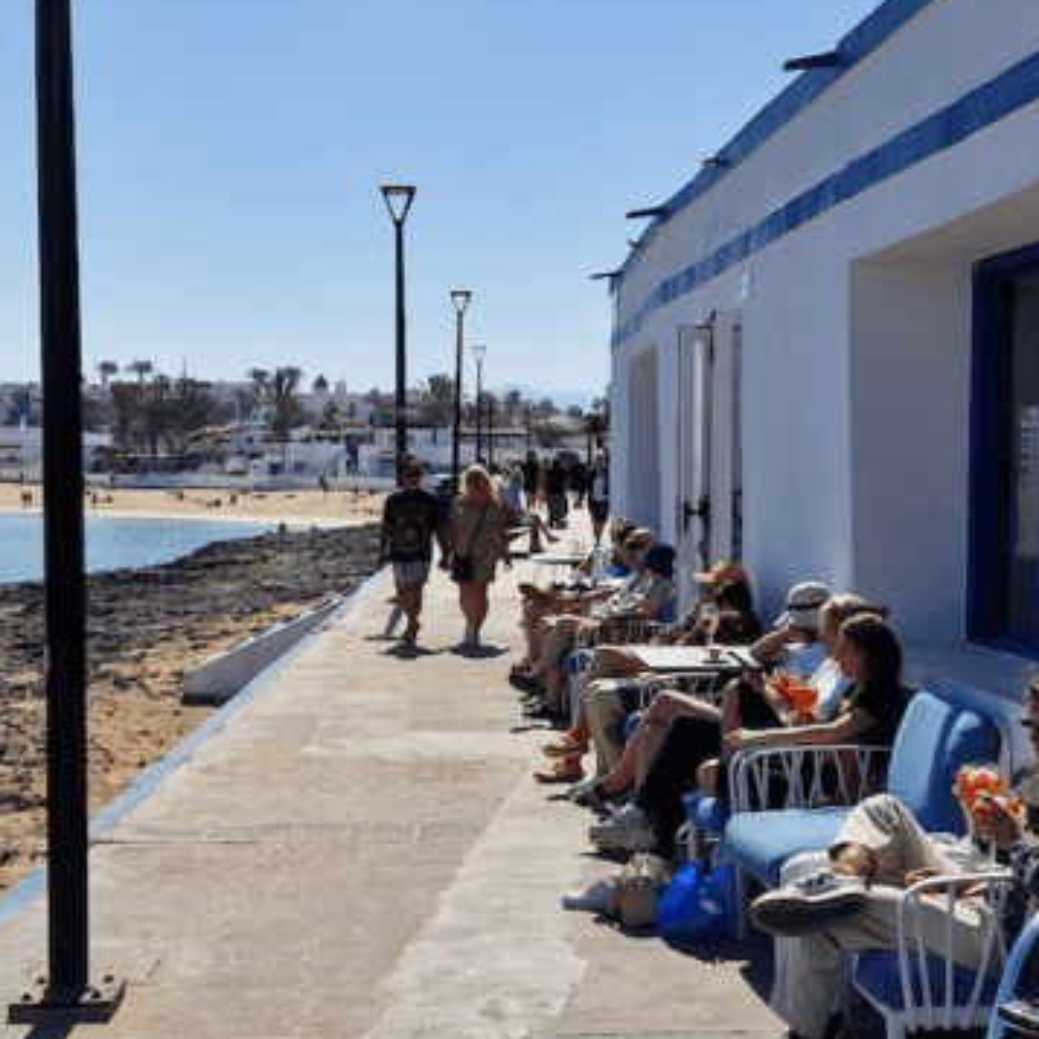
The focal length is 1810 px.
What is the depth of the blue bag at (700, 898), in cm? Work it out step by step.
Edge pixels: (692, 860), (692, 945)
Real size ≈ 29.2 cm
Size in pixels = 945 − 860 = 85 px
Distance from the camera = focal length × real size ÷ size in pixels = 1810 × 29.2 ÷ 85 = 621.8 cm
